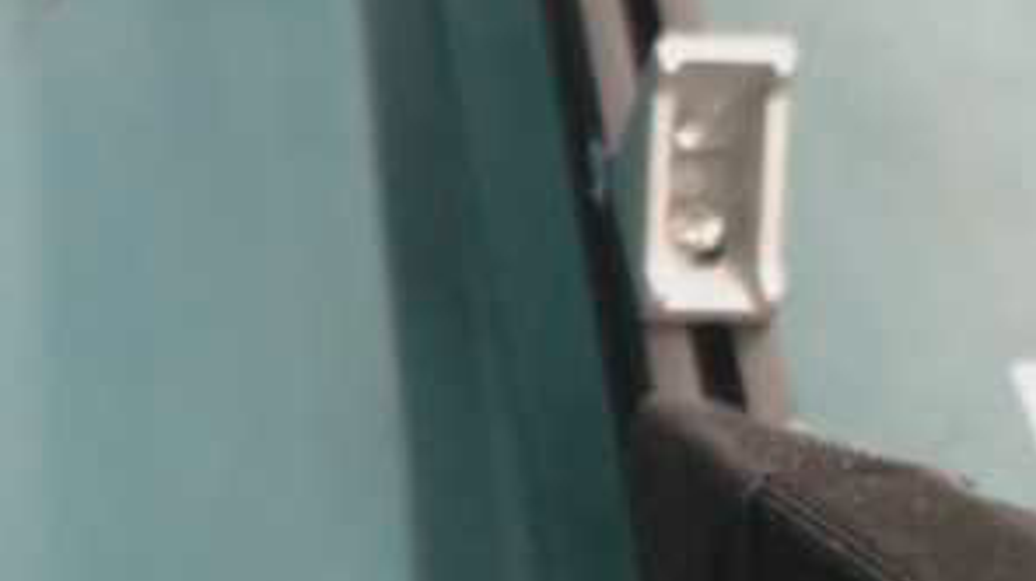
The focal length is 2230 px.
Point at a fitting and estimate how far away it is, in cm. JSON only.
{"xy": [708, 173], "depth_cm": 31.5}
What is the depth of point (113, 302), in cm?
34.1
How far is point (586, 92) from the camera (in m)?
0.336
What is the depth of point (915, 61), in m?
0.395
